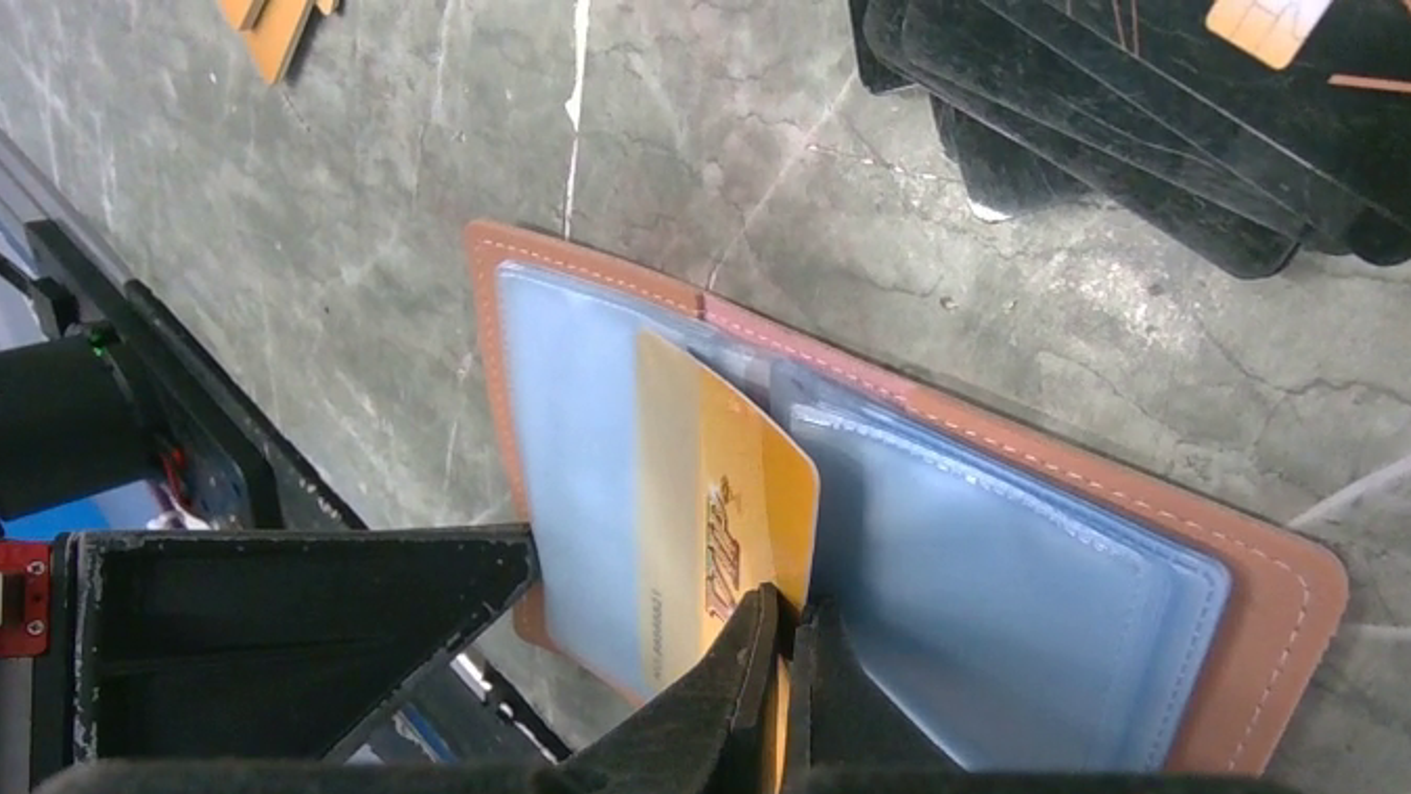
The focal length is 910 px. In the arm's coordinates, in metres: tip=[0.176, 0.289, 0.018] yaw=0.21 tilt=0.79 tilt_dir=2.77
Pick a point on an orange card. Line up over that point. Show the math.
Orange card: pixel (712, 537)
Where the gripper would land: (823, 593)
Error right in the picture ≈ -0.024 m
Error up in the picture ≈ 0.004 m
Picture right, in the arm's axes = (cos(yaw), sin(yaw)) = (cos(0.21), sin(0.21)) = (0.978, 0.208)
Picture up, in the arm's axes = (-sin(yaw), cos(yaw)) = (-0.208, 0.978)
Move = error right × picture right + error up × picture up = -0.024 × (0.978, 0.208) + 0.004 × (-0.208, 0.978) = (-0.024, -0.001) m
New position = tip + move = (0.176, 0.289) + (-0.024, -0.001) = (0.152, 0.288) m
Distance to move = √((-0.024)² + (-0.001)²) = 0.024 m
Already lined up (within 0.02 m)? 0.024 ≥ 0.02, so no
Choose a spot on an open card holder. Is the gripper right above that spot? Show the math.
Open card holder: pixel (970, 566)
Where the gripper would land: (823, 593)
Error right in the picture ≈ 0.028 m
Error up in the picture ≈ 0.017 m
Picture right, in the arm's axes = (cos(yaw), sin(yaw)) = (cos(0.21), sin(0.21)) = (0.978, 0.208)
Picture up, in the arm's axes = (-sin(yaw), cos(yaw)) = (-0.208, 0.978)
Move = error right × picture right + error up × picture up = 0.028 × (0.978, 0.208) + 0.017 × (-0.208, 0.978) = (0.024, 0.022) m
New position = tip + move = (0.176, 0.289) + (0.024, 0.022) = (0.200, 0.311) m
Distance to move = √(0.024² + 0.022²) = 0.033 m
Lined up (within 0.02 m)? 0.033 ≥ 0.02, so no
